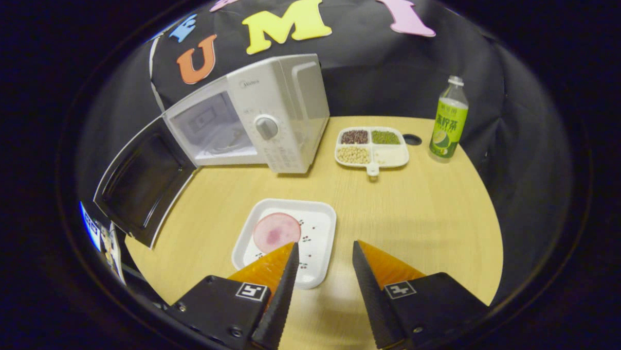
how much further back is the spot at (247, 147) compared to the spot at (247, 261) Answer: approx. 17.5 cm
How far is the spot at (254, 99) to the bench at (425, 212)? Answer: approx. 33.4 cm
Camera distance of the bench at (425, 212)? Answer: approx. 20.9 cm
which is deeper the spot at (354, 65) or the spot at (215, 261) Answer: the spot at (354, 65)
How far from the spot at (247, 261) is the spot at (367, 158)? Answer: approx. 31.0 cm
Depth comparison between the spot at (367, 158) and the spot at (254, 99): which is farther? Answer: the spot at (367, 158)
